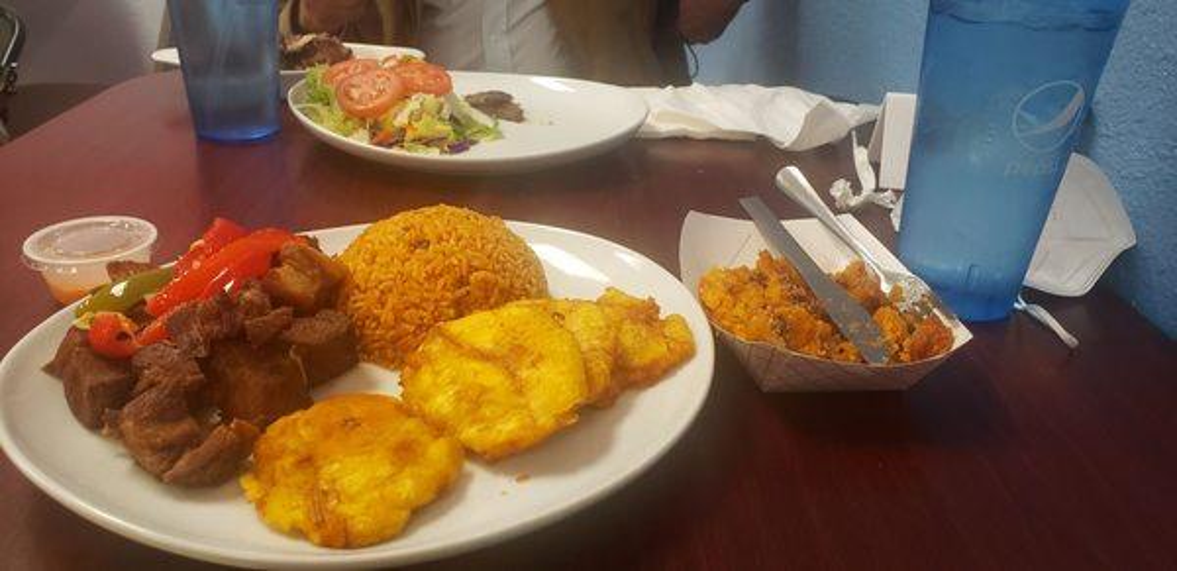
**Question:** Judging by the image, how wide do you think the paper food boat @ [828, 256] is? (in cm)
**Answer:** 10.0 centimetres

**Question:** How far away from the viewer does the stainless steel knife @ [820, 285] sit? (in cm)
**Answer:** 59.8 centimetres

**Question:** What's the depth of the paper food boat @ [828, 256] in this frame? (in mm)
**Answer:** 685 millimetres

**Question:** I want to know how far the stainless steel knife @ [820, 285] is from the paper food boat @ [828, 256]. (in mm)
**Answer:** 91 millimetres

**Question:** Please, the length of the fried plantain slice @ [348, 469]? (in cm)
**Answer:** 8.8 centimetres

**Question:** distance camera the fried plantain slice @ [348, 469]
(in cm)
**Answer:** 46.6 centimetres

